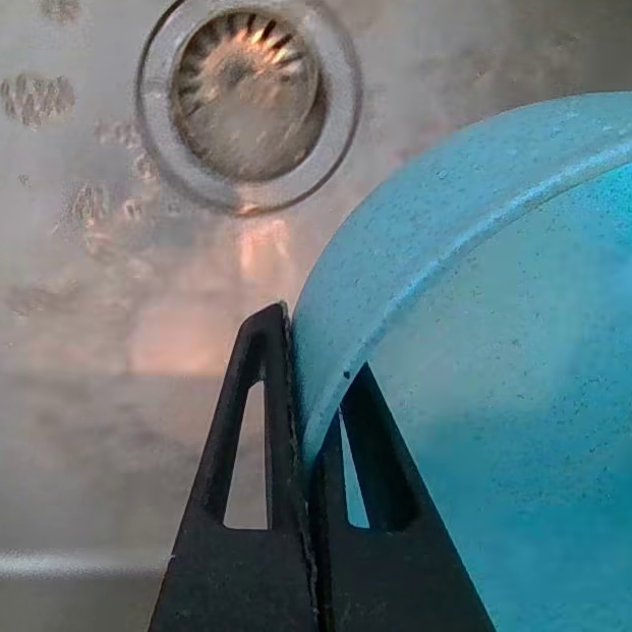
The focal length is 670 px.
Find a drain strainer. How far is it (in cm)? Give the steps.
Pixel: (248, 74)
Opposite edges: (138, 98), (358, 98)
Size in the image = 358 - 138 = 220 px
Actual size ~ 12.2 cm
Depth = focal length * actual size / size in the image = 670 * 12.2 / 220 = 37.2 cm
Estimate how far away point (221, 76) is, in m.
0.352
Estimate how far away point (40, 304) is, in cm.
35.9
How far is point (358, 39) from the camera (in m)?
0.362
